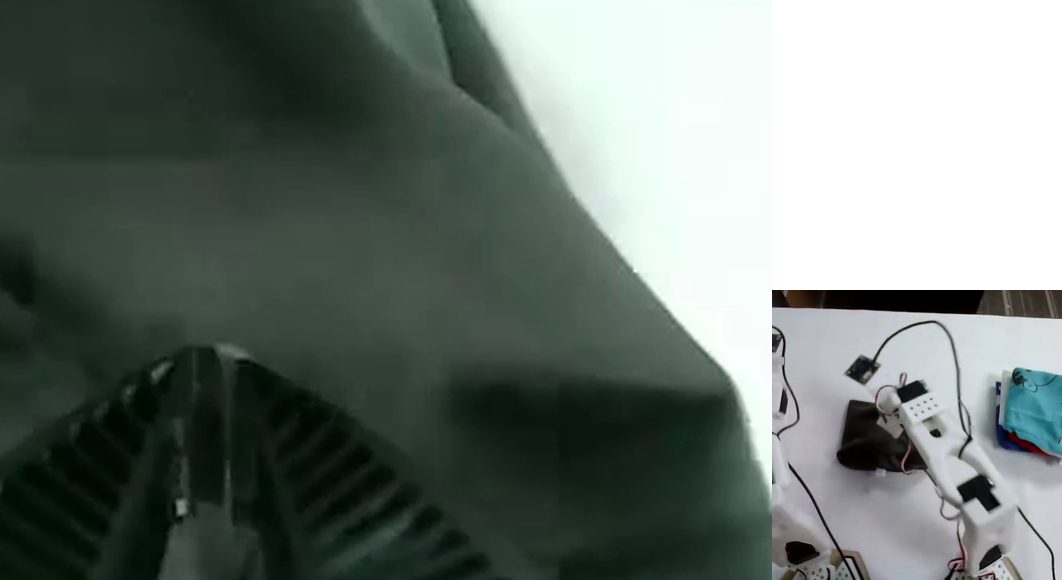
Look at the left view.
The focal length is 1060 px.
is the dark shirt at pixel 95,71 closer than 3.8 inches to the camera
nope

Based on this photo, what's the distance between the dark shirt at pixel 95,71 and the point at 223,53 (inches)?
0.8 inches

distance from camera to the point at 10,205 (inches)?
6.3 inches

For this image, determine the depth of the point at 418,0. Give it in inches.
6.6 inches

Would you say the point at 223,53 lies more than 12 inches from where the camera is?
nope

